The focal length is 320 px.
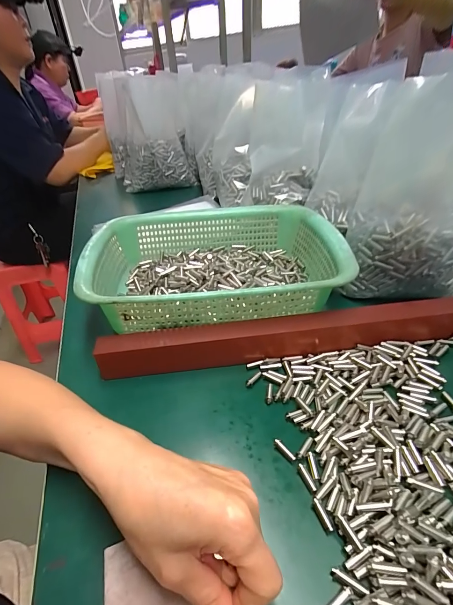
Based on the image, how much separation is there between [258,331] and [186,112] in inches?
30.46

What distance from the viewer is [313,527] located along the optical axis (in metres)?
0.203

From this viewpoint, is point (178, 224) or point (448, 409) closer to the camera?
point (448, 409)

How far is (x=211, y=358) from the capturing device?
320 millimetres

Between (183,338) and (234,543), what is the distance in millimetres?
191

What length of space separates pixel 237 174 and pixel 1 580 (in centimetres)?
68.1

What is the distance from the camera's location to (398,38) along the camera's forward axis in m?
1.282

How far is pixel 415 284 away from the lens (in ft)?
1.241

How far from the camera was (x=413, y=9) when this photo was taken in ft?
3.914

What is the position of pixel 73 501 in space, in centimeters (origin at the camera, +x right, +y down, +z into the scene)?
(-11.2, 14.6, 21.1)

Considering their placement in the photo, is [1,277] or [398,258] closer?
[398,258]

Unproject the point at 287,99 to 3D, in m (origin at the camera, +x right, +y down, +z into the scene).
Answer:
(0.090, -0.307, 0.539)

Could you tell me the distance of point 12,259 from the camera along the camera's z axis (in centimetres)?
119.0

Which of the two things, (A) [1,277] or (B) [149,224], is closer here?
(B) [149,224]

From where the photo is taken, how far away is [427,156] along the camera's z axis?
346 mm

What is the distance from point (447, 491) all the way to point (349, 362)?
0.125 metres

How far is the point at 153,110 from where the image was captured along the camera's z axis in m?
0.885

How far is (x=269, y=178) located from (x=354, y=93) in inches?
5.66

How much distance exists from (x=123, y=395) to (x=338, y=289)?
0.953ft

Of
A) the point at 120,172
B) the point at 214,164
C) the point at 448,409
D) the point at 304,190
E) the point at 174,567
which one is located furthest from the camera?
the point at 120,172

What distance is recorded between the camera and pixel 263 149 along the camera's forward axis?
530 mm

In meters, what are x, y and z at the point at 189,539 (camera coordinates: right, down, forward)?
(-0.018, 0.119, 0.146)

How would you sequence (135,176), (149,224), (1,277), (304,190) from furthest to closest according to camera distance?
(1,277), (135,176), (304,190), (149,224)
